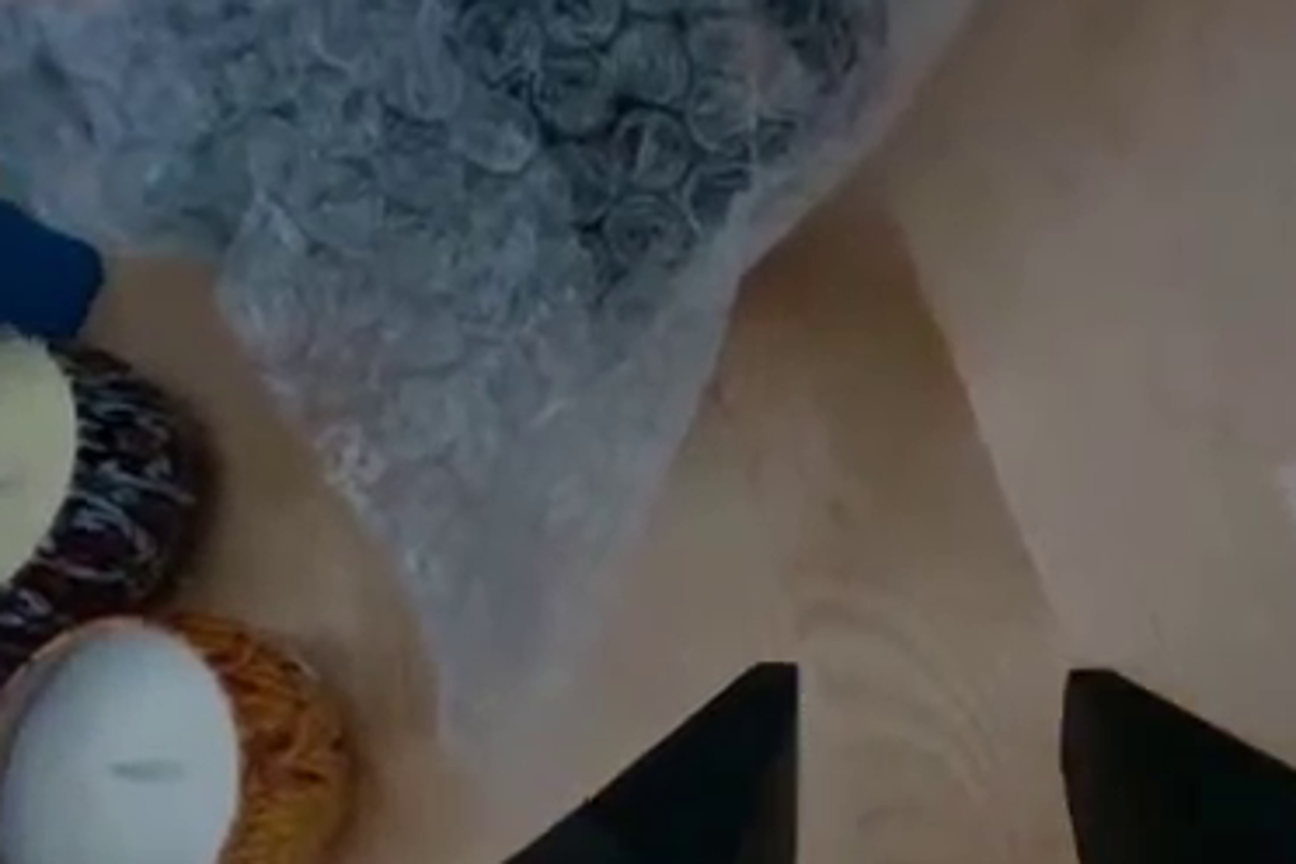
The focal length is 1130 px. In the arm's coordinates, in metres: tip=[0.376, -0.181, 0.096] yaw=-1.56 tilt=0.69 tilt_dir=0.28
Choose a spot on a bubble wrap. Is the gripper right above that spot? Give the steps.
Bubble wrap: at (482, 102)
Going straight down, the gripper lands at: (994, 787)
Error right in the image ≈ -0.057 m
Error up in the image ≈ 0.084 m
Image right, in the arm's axes = (cos(yaw), sin(yaw)) = (cos(-1.56), sin(-1.56)) = (0.011, -1.000)
Image up, in the arm's axes = (-sin(yaw), cos(yaw)) = (1.000, 0.011)
Move = error right · image right + error up · image up = -0.057 · (0.011, -1.000) + 0.084 · (1.000, 0.011) = (0.083, 0.058) m
Goal = tip + move = (0.376, -0.181) + (0.083, 0.058) = (0.459, -0.123) m
Distance to move = √(0.083² + 0.058²) = 0.101 m
Lined up (within 0.02 m)? 0.101 ≥ 0.02, so no
